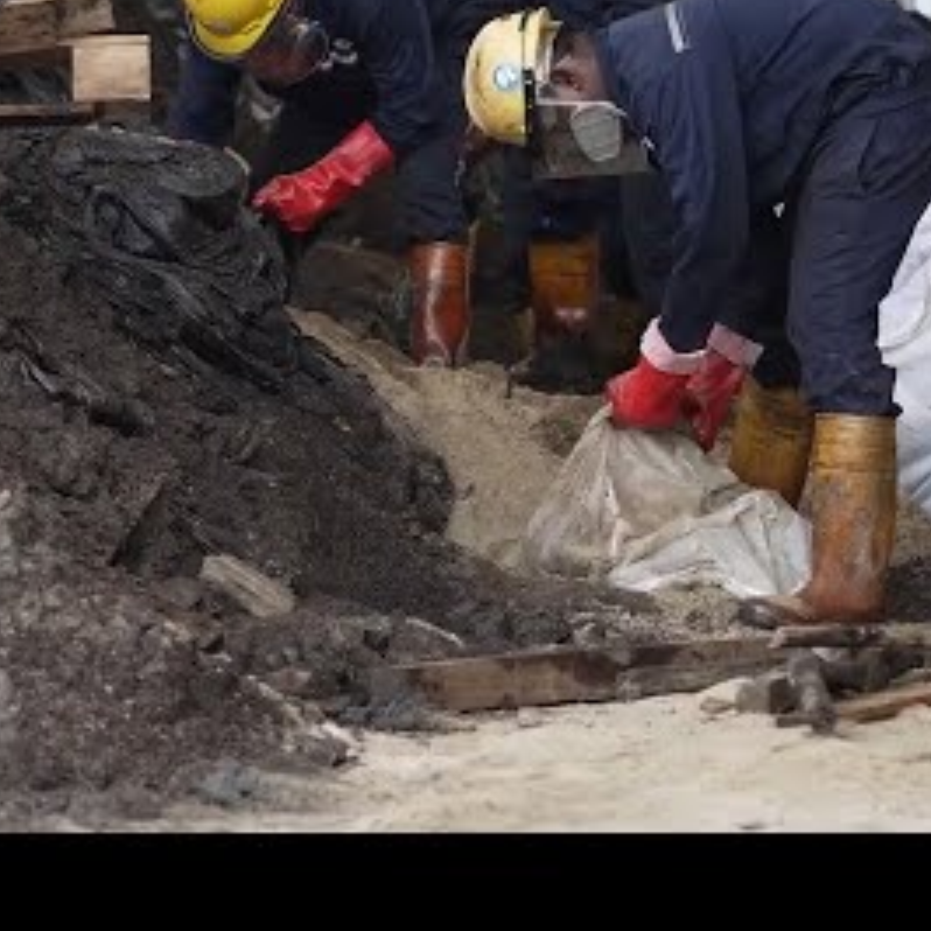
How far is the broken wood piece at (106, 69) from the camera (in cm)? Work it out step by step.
Endpoints: (69, 69), (152, 69)
True size: about 20.3 cm
Size in pixels = 152 - 69 = 83 px
Focal length: about 2960 px
Depth = focal length * true size / size in pixels = 2960 * 20.3 / 83 = 724.0 cm
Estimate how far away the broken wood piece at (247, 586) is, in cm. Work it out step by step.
Endpoints: (201, 561), (294, 611)
True size: about 20.4 cm
Size in pixels = sqrt((294 - 201)^2 + (611 - 561)^2) = 106 px
Depth = focal length * true size / size in pixels = 2960 * 20.4 / 106 = 569.7 cm
